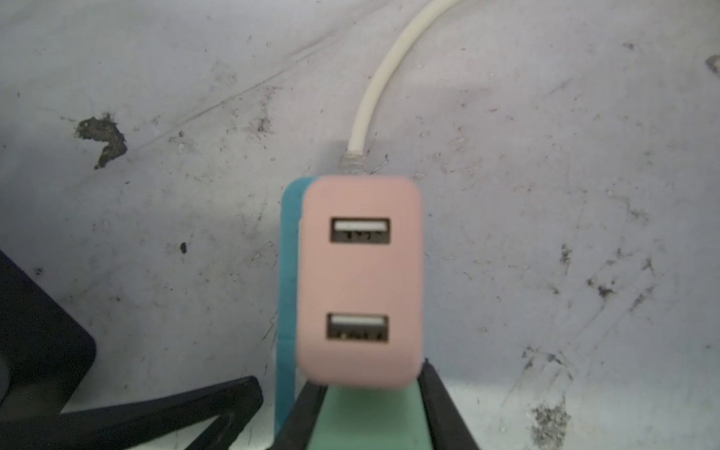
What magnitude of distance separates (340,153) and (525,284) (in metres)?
0.103

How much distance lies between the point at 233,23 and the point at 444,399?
7.32 inches

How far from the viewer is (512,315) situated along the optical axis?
0.123 metres

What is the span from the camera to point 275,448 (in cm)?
6.5

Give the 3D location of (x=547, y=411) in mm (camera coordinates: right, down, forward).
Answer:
(81, 75, 119)

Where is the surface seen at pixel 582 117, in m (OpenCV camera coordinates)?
(0.104, -0.047, 0.125)

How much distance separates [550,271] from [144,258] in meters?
0.195

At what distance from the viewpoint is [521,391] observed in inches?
4.75

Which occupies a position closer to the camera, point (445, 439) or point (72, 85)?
point (445, 439)

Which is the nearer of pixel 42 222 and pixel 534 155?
pixel 534 155

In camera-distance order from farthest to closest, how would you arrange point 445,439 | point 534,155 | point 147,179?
1. point 147,179
2. point 534,155
3. point 445,439

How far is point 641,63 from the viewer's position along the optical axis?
124 millimetres

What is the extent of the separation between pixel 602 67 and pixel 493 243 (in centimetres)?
9.4

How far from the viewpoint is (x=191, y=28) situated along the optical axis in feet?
0.502

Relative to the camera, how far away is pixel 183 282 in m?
0.143

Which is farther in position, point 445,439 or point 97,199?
point 97,199

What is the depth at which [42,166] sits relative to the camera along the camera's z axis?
0.518 ft

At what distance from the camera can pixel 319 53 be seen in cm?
14.3

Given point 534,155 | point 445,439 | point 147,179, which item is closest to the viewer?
point 445,439

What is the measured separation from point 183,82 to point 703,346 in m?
0.269

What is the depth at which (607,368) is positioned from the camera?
0.117 m

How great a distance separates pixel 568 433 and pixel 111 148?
0.254 meters

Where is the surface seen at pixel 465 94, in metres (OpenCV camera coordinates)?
(0.051, -0.059, 0.132)
